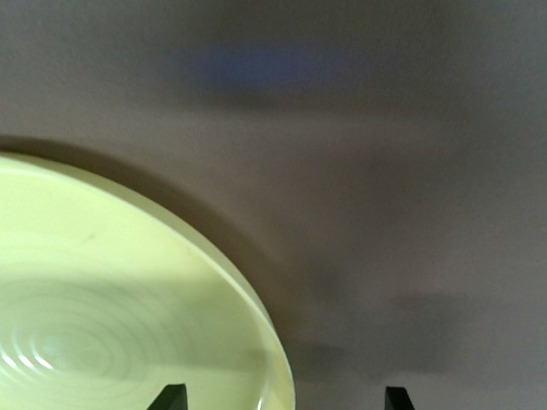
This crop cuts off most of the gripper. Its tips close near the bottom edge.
Right now, the plate located at [86, 335] is 8.4 centimeters from the gripper tips.
